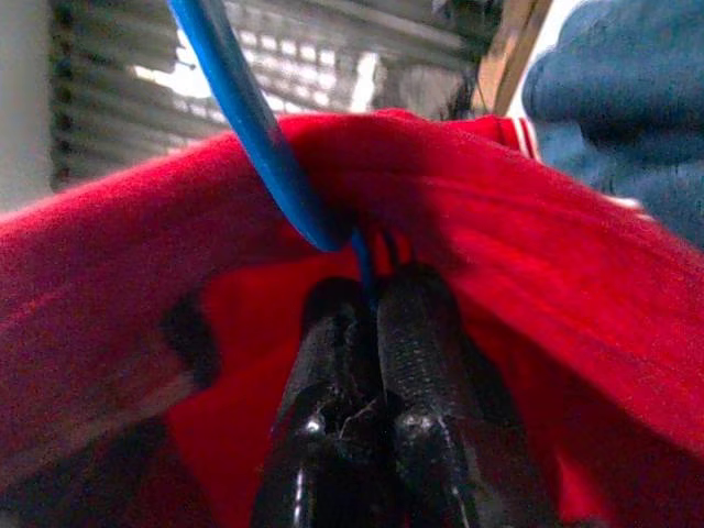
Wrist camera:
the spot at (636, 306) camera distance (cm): 7.0
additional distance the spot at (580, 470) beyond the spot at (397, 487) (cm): 4.0
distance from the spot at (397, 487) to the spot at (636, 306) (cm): 4.7
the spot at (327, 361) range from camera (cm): 6.5
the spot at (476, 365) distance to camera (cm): 6.7
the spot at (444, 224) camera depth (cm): 8.0
